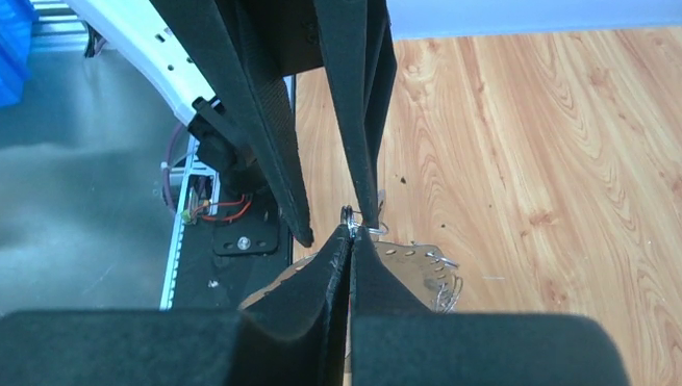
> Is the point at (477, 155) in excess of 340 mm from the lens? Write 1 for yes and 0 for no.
1
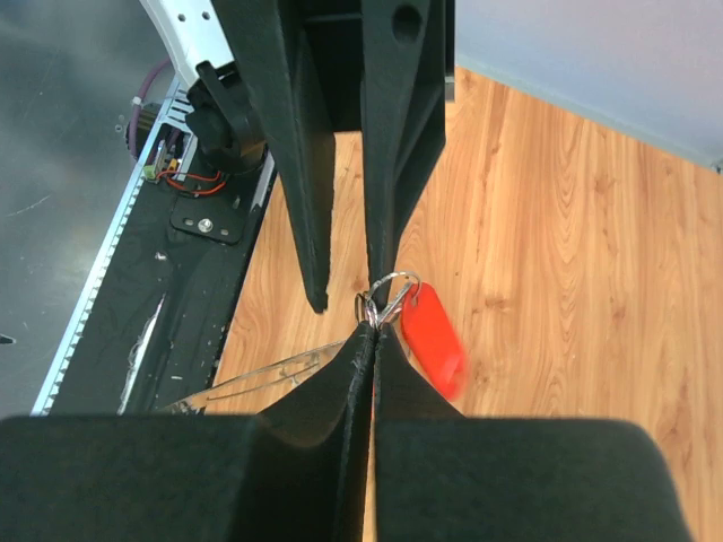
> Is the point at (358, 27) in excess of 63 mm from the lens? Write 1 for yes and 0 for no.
1
